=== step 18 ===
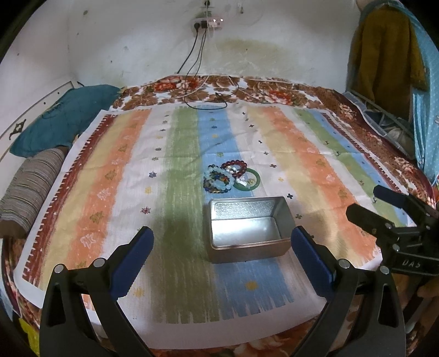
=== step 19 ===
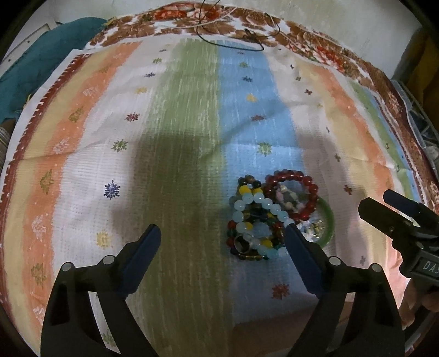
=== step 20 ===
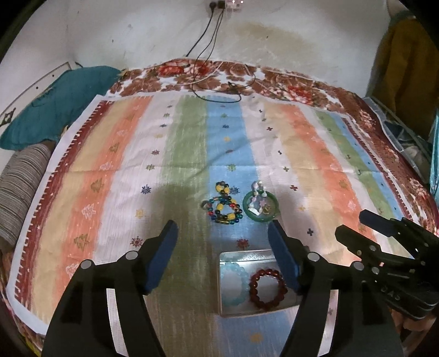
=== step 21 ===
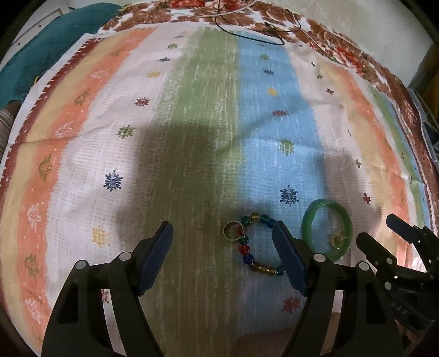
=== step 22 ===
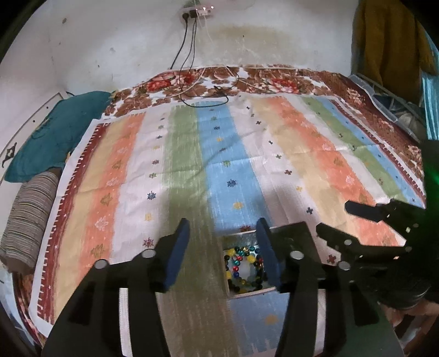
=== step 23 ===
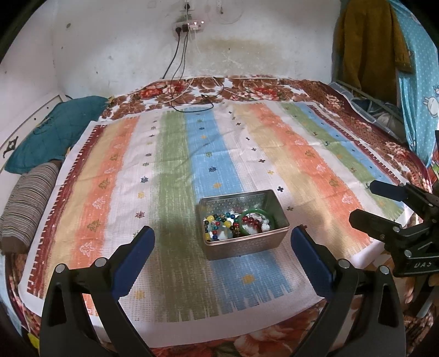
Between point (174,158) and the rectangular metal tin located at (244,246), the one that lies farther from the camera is point (174,158).
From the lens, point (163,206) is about 352 mm away.
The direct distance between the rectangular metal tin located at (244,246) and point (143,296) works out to 193 mm.
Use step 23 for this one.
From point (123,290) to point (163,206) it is 302 mm.
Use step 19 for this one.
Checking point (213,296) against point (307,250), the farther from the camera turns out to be point (213,296).
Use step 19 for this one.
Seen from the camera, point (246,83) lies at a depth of 276 mm.
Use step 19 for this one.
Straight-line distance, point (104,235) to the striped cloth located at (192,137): 157 mm.
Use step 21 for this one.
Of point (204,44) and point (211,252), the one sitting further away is point (204,44).
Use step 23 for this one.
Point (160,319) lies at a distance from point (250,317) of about 136 mm.
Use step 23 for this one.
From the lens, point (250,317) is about 187 mm away.
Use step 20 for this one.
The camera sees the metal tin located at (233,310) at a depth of 202 mm.
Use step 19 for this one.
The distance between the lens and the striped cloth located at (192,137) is 208 mm.
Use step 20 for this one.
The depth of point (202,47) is 689 mm.
